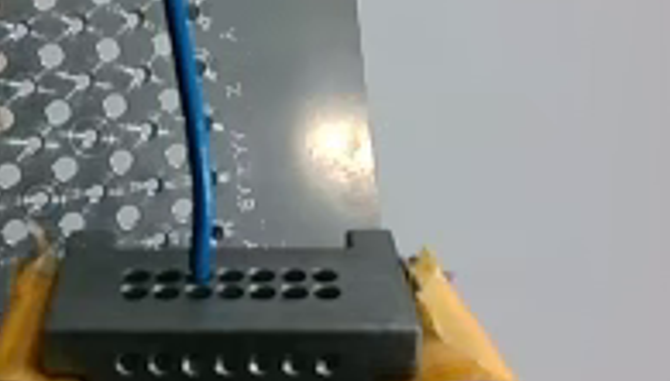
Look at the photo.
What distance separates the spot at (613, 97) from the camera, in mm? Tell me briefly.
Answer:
The camera sees the spot at (613, 97) at a depth of 428 millimeters.
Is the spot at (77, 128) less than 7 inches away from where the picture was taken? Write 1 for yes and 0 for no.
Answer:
0
